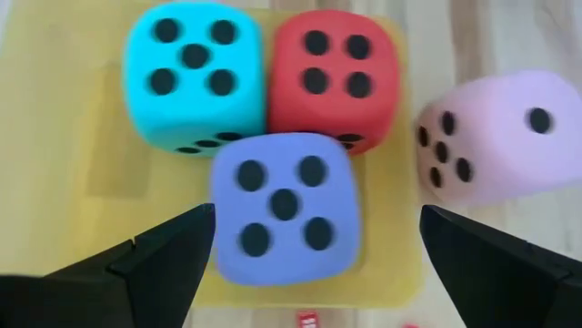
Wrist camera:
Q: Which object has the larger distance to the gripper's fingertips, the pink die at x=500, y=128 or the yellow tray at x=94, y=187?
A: yellow tray
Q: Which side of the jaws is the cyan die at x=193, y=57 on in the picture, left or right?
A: left
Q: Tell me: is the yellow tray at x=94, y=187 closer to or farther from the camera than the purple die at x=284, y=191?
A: farther
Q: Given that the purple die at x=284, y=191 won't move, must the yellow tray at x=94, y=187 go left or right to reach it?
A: right
